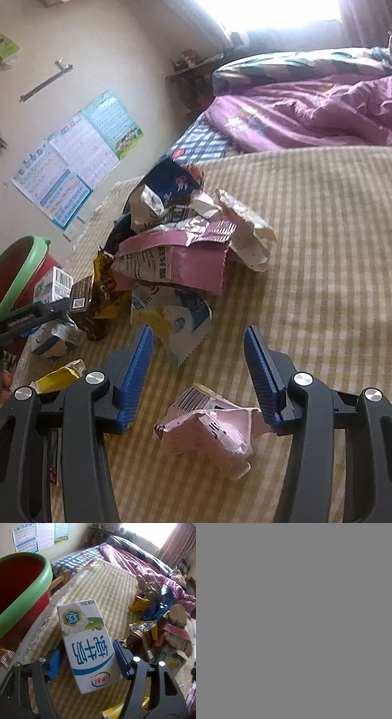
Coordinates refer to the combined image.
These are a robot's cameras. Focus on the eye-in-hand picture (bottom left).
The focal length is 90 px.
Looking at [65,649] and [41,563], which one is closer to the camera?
[65,649]

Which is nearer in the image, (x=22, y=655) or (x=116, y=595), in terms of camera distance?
(x=22, y=655)

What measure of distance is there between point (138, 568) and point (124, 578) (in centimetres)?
88.9

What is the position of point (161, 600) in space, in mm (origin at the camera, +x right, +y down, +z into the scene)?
(126, -39, 149)

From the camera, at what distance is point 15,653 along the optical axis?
0.095 metres

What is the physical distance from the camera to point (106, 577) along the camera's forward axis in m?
0.218

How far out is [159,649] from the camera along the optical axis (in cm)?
14.1

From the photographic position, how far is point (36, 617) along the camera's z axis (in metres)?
0.129

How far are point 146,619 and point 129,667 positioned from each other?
11.9 cm

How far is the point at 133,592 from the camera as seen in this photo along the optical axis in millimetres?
220

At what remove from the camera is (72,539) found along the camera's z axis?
1423 mm

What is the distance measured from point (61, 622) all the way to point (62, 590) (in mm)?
99

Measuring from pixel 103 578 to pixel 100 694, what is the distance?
0.239 meters

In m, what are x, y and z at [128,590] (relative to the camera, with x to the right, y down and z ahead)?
(0.078, -0.077, 0.218)

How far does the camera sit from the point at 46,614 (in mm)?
135

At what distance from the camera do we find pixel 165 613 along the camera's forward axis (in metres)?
0.133

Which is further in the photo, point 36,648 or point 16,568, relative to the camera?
point 16,568
